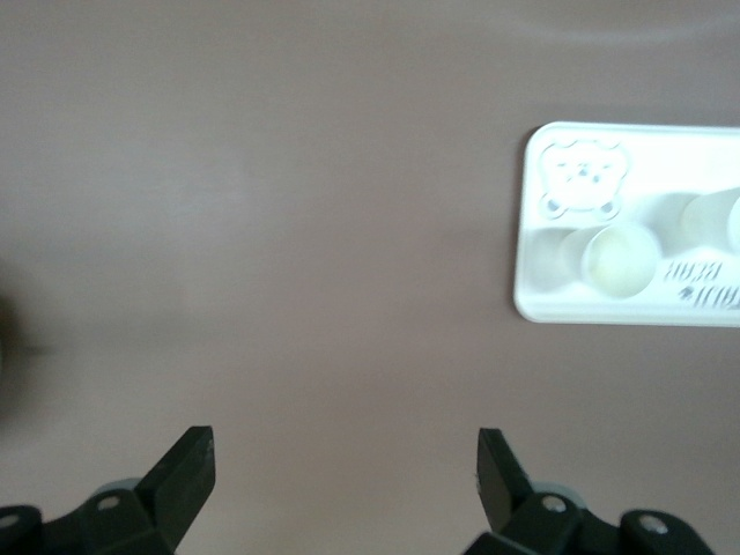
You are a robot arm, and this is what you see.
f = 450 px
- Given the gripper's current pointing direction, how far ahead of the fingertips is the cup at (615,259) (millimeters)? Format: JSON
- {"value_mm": 314}
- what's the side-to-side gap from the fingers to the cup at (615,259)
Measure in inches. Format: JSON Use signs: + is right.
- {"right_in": 10.5}
